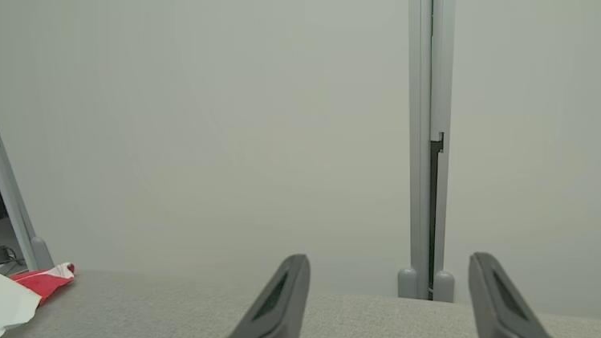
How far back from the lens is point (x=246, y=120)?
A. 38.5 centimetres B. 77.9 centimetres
B
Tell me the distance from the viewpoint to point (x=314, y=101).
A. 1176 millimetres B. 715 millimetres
B
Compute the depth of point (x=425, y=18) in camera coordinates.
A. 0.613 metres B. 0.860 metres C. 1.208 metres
A
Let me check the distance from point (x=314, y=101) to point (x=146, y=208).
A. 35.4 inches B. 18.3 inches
B
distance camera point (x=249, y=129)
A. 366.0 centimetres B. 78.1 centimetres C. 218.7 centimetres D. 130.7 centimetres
B
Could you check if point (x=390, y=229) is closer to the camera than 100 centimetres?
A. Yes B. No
A
